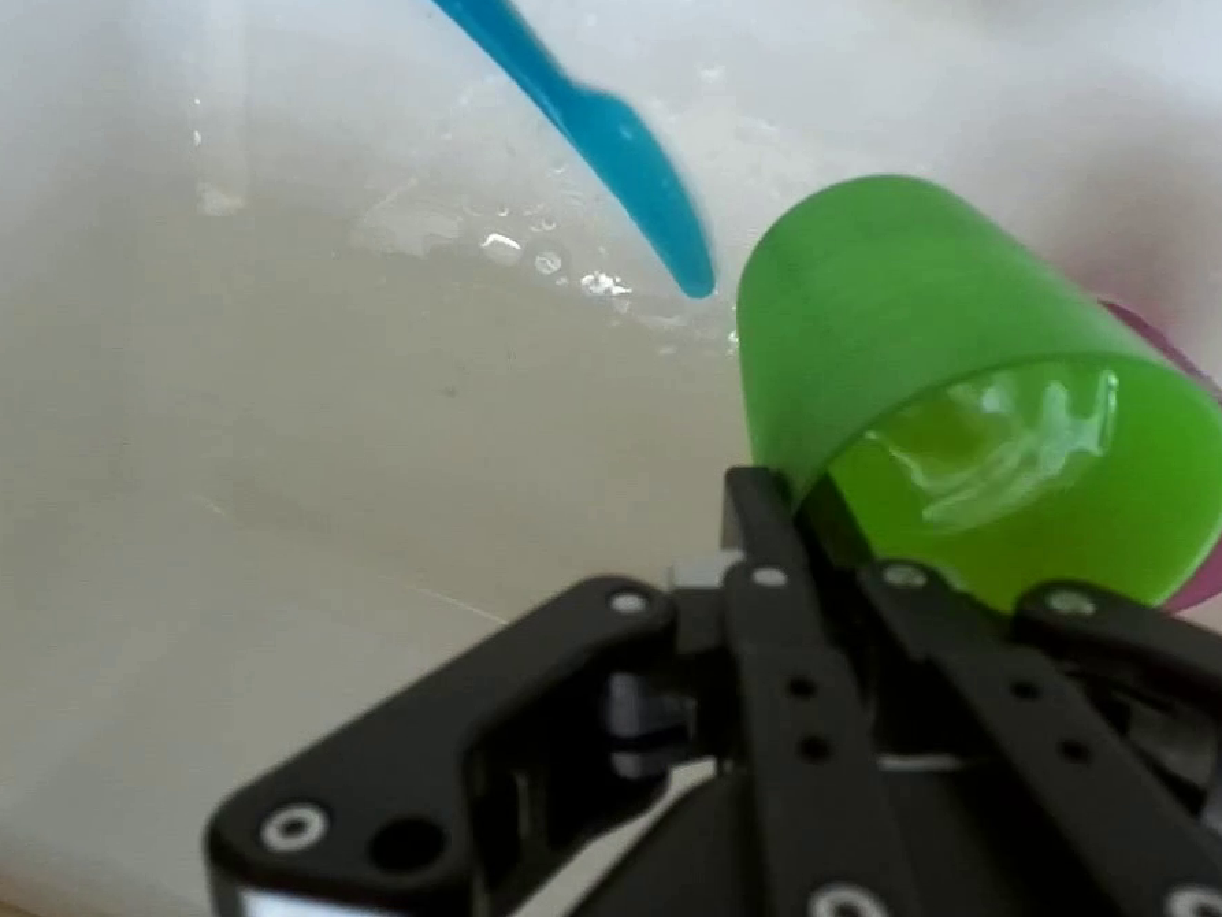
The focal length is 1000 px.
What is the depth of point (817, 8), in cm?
29.7
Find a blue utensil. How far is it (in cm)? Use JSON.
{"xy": [585, 110], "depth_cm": 32.5}
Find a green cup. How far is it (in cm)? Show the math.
Pixel: (886, 286)
Edge pixels: (752, 252), (1194, 576)
Span in the image = √((1194 - 752)² + (576 - 252)²) = 548 px
Actual span ≈ 9.9 cm
Distance from the camera = focal length × actual span / span in the image = 1000 × 9.9 / 548 = 18.1 cm
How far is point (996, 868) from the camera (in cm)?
8.4
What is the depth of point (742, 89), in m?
0.313
